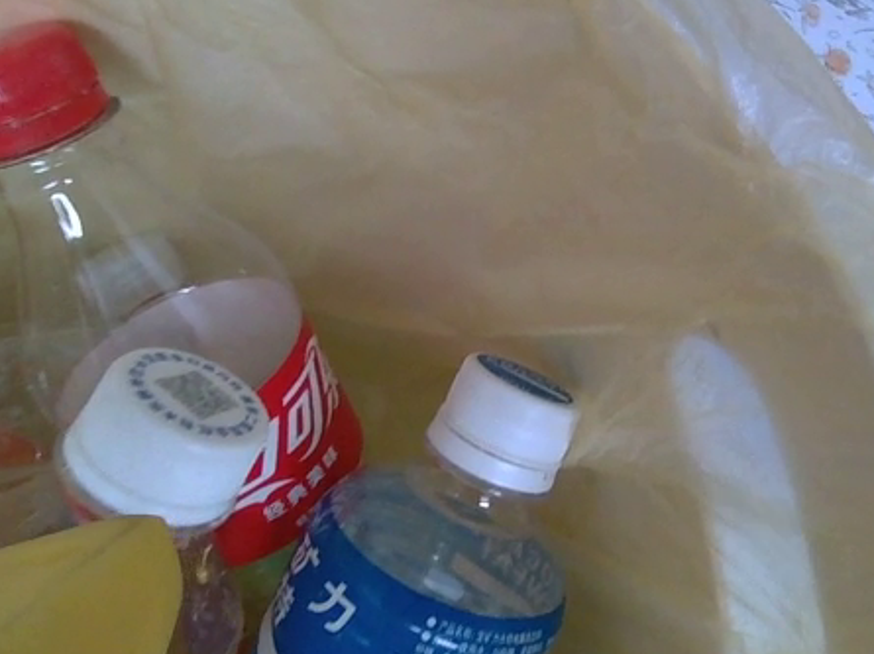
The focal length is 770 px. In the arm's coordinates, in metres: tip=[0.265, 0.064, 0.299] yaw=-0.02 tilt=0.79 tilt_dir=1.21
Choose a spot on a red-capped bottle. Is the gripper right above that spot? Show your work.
Red-capped bottle: pixel (132, 266)
Going straight down, the gripper lands at: (425, 524)
Gap right in the image ≈ -0.066 m
Gap up in the image ≈ 0.057 m
Image right, in the arm's axes = (cos(yaw), sin(yaw)) = (cos(-0.02), sin(-0.02)) = (1.000, -0.020)
Image up, in the arm's axes = (-sin(yaw), cos(yaw)) = (0.020, 1.000)
Move = gap right · image right + gap up · image up = -0.066 · (1.000, -0.020) + 0.057 · (0.020, 1.000) = (-0.065, 0.058) m
New position = tip + move = (0.265, 0.064) + (-0.065, 0.058) = (0.200, 0.122) m
Length of the move = √((-0.065)² + 0.058²) = 0.087 m
Lined up (within 0.02 m)? 0.087 ≥ 0.02, so no
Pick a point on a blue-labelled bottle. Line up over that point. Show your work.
Blue-labelled bottle: pixel (411, 625)
Going straight down, the gripper lands at: (425, 524)
Gap right in the image ≈ -0.004 m
Gap up in the image ≈ -0.019 m
Image right, in the arm's axes = (cos(yaw), sin(yaw)) = (cos(-0.02), sin(-0.02)) = (1.000, -0.020)
Image up, in the arm's axes = (-sin(yaw), cos(yaw)) = (0.020, 1.000)
Move = gap right · image right + gap up · image up = -0.004 · (1.000, -0.020) + (-0.019) · (0.020, 1.000) = (-0.004, -0.019) m
New position = tip + move = (0.265, 0.064) + (-0.004, -0.019) = (0.261, 0.045) m
Length of the move = √((-0.004)² + (-0.019)²) = 0.019 m
Lined up to begin with (within 0.02 m)? 0.019 < 0.02, so yes
